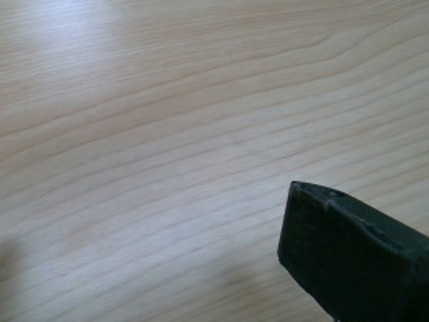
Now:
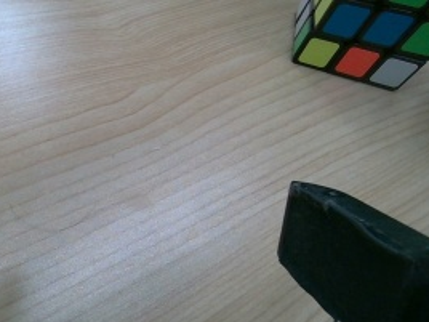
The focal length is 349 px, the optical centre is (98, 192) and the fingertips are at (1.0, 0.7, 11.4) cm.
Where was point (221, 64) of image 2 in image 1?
[422, 16]
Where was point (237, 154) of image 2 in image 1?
out of view
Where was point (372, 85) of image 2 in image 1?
out of view
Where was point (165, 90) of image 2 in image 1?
[364, 37]
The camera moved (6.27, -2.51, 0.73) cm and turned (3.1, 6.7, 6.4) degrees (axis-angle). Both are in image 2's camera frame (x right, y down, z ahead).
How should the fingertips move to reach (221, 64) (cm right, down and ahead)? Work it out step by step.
Same point in image 1: (422, 16)
Lens distortion: small
With the camera's turn undone = (422, 16) rotated by (-3.1, -6.7, -6.4) degrees = (329, 25)
Disparity in x = 329 - 221 = 108 px
Pixels from centre = 329 - 98 = 231 px
Depth = (focal length * move right - pixels from centre * move ahead) / disparity = (349 * 6.27 - 231 * 0.73) / 108 = (2188.23 - 168.63) / 108 = 2019.6 / 108 = 18.7 cm
Right of the camera = (x - centre x) * depth / focal length = (221 - 98) * 18.7 / 349 = 6.6 cm
Down from the camera = (y - centre y) * depth / focal length = (64 - 192) * 18.7 / 349 = -6.9 cm
Offset = (right, down, depth) - fingertips = (6.6, -6.9, 18.7) - (1.0, 0.7, 11.4) = (5.6, -7.6, 7.3) cm
Is that point where the fingertips would close? no
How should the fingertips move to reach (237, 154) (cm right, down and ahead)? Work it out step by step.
Same point in image 1: out of view, so can't triangulate
Depth ~ 15.3 cm
Right of the camera = (x - centre x) * depth / focal length = (237 - 98) * 15.3 / 349 = 6.1 cm
Down from the camera = (y - centre y) * depth / focal length = (154 - 192) * 15.3 / 349 = -1.7 cm
Offset = (right, down, depth) - fingertips = (6.1, -1.7, 15.3) - (1.0, 0.7, 11.4) = (5.1, -2.4, 3.9) cm
Is that point where the fingertips would close? no
